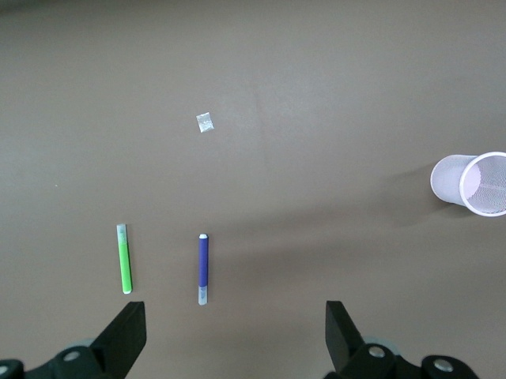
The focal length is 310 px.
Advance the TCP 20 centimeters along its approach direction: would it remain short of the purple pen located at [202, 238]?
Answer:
yes
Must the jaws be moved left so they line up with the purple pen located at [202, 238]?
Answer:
yes
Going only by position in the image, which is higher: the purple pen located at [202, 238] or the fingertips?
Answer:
the purple pen located at [202, 238]
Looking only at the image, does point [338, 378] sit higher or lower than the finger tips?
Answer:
lower
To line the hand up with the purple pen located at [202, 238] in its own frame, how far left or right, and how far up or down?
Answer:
8.4 centimeters left, 5.3 centimeters down
